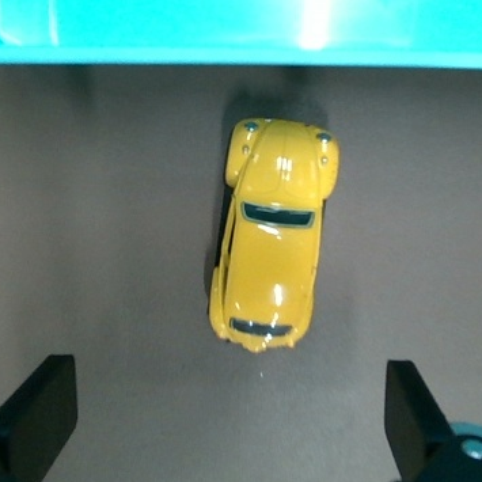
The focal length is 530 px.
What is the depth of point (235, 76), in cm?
23.8
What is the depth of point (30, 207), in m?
0.247
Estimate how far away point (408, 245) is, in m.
0.257
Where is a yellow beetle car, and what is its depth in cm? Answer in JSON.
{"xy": [283, 163], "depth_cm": 21.6}
